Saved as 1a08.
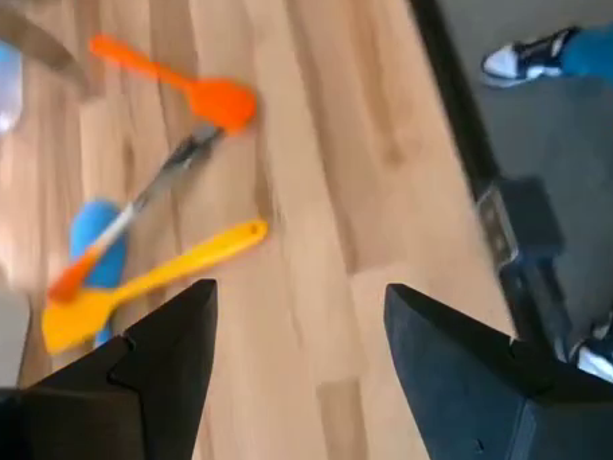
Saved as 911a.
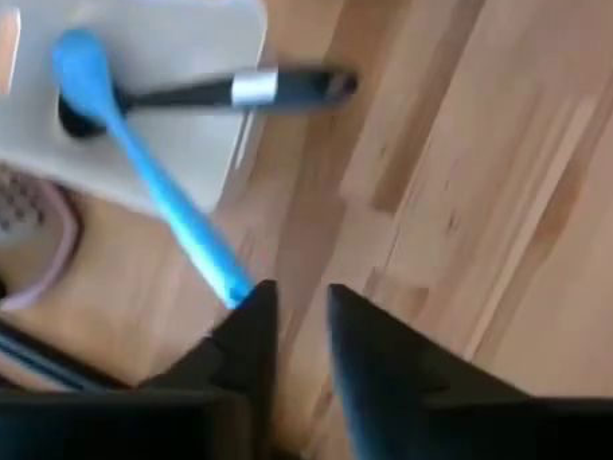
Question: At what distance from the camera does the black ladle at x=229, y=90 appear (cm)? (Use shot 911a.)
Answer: 23.9

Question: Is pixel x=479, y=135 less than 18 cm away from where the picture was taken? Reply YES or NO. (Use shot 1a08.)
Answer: NO

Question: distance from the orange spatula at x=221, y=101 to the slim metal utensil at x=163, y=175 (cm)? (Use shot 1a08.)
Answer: 7.9

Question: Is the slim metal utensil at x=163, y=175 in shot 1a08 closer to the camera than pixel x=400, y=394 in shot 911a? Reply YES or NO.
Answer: NO

